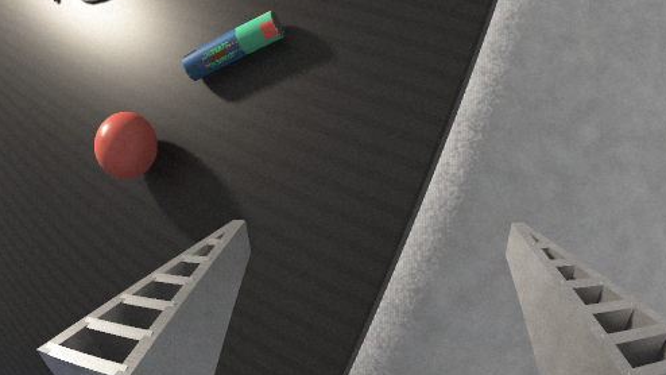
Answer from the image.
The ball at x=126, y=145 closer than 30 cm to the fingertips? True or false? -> True
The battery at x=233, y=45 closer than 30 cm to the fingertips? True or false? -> True
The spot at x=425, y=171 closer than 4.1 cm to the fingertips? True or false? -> False
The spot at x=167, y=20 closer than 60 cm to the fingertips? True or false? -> True
